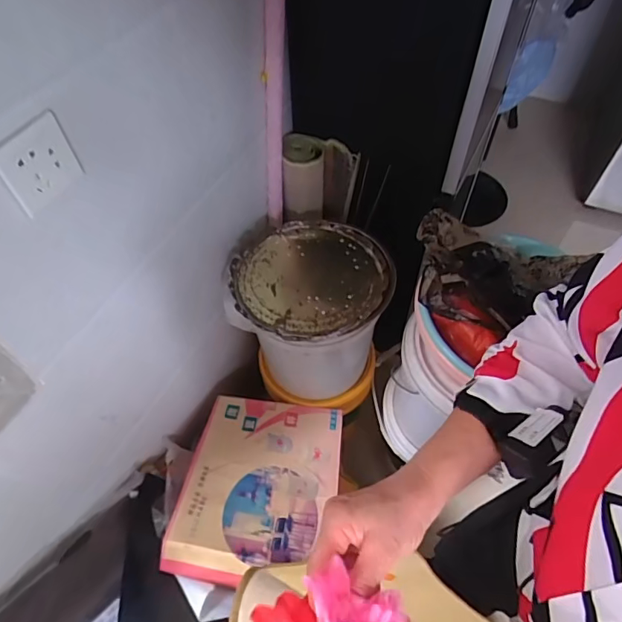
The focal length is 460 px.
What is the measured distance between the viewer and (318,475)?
0.997 m

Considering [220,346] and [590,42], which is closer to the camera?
[220,346]

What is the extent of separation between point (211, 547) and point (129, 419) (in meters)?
0.421

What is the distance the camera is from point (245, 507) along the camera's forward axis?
2.976 feet

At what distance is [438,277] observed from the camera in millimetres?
749

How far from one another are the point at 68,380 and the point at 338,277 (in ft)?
2.094

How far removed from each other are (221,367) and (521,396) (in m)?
0.911

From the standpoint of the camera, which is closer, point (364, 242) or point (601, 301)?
point (601, 301)

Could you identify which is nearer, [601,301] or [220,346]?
[601,301]

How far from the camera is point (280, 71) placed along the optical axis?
91.1cm

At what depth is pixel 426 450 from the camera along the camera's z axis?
1.342 feet

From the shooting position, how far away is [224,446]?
1026 millimetres

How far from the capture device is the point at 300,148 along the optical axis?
3.411 ft

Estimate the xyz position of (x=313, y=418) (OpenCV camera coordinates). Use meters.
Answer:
(0.006, 0.257, 1.109)

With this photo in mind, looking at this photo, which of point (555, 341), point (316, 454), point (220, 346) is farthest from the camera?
point (220, 346)

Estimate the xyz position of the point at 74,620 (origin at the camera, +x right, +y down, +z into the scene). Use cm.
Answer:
(-38.4, 50.3, 75.4)

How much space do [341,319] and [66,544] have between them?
2.047ft

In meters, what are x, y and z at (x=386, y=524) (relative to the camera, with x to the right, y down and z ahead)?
(0.059, 0.166, 0.360)

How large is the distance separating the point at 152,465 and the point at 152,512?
0.395 feet

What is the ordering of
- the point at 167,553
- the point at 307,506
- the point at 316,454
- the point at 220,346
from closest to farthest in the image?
1. the point at 167,553
2. the point at 307,506
3. the point at 316,454
4. the point at 220,346

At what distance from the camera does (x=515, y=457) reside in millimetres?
369

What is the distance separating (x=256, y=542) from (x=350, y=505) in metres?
0.561

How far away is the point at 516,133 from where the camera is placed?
8.328 ft
